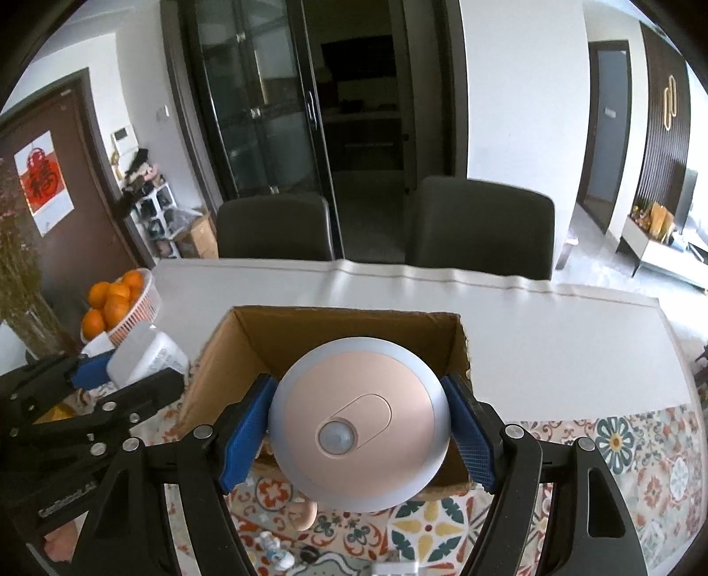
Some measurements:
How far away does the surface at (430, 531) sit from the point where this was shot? 8.3 inches.
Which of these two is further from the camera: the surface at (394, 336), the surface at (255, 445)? The surface at (394, 336).
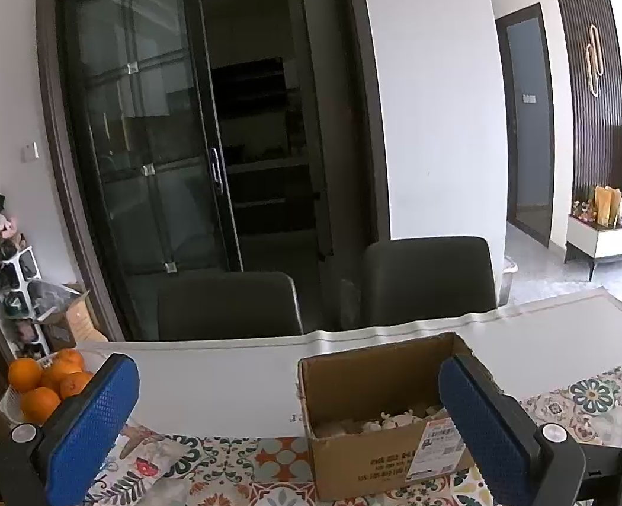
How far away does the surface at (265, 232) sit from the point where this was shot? 141.9 inches.
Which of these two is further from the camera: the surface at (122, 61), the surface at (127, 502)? The surface at (122, 61).
